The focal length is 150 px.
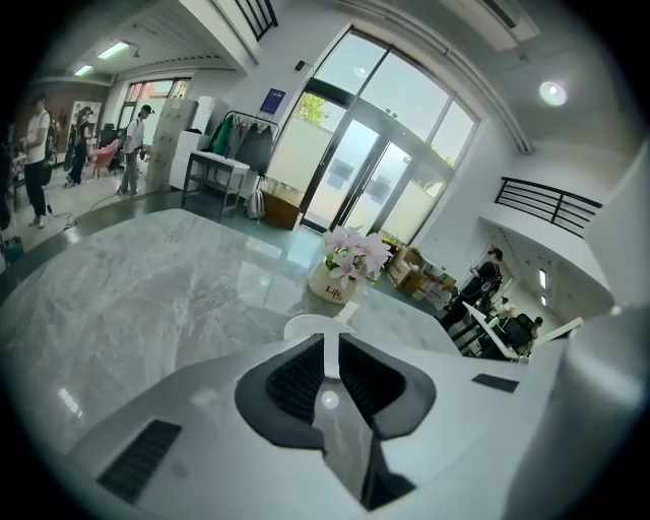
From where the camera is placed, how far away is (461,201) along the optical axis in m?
2.608

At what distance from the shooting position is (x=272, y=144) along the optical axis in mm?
1940

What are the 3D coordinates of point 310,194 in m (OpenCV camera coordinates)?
(-0.345, -1.249, 2.783)

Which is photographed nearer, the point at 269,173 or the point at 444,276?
the point at 269,173

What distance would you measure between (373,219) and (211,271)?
3209 mm

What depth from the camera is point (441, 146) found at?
7.787 ft

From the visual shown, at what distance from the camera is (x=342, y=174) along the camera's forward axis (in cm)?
268.8

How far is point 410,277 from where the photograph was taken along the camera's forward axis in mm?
2601

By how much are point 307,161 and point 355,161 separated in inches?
36.01

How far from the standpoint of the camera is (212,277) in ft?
0.848

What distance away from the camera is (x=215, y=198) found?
2068mm

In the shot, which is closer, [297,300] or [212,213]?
[297,300]

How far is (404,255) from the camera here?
2819mm

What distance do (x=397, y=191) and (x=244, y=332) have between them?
11.185 feet

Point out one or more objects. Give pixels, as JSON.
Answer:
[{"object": "railed balcony", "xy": [548, 204]}]

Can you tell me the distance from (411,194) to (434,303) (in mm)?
2450

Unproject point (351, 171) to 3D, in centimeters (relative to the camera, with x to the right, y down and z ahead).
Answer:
(44.9, -169.2, 266.5)

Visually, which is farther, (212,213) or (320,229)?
(320,229)
